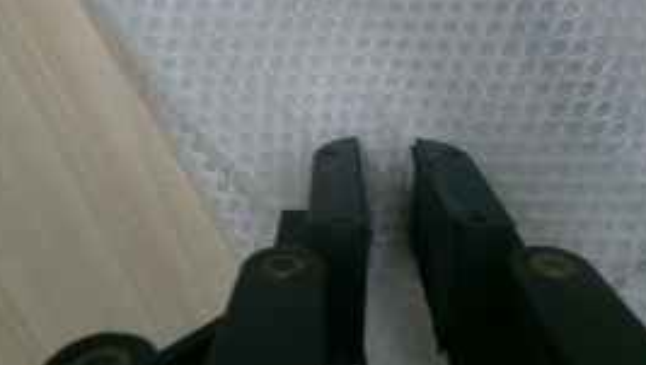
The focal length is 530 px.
What distance is the spot at pixel (177, 78) from the camera at? Answer in a sentence.
It's about 11.6 cm away.

Could you estimate how far the spot at pixel (209, 37) is from the camera? Answer in a sentence.
It's about 11.6 cm away.

please estimate depth for the spot at pixel (235, 151)
Answer in a sentence.
The camera is 11.6 cm from the spot at pixel (235, 151).

Report the depth value at the spot at pixel (47, 13). Tell me briefly.
Around 12.1 cm.

